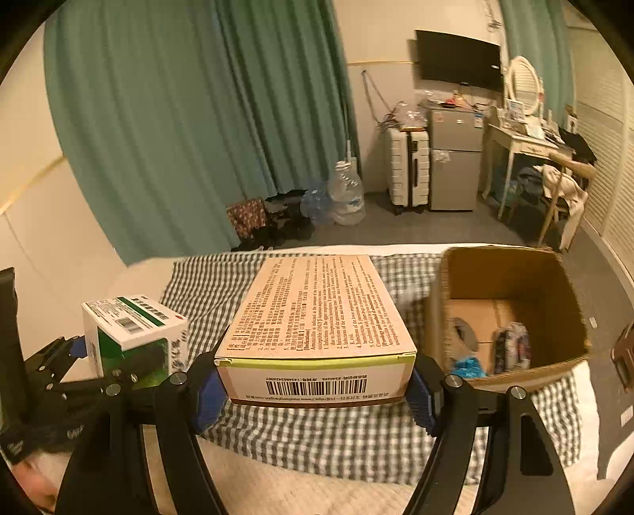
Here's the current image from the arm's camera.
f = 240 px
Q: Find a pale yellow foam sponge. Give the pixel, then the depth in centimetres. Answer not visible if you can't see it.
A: not visible
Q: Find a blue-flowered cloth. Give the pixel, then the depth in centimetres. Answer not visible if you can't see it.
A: not visible
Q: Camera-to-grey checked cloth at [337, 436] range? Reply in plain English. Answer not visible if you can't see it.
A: The photo places the grey checked cloth at [337, 436] at a depth of 32.3 cm.
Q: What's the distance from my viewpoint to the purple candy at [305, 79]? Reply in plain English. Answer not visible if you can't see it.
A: not visible
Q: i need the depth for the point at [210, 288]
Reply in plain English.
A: The estimated depth of the point at [210, 288] from the camera is 62.2 cm.
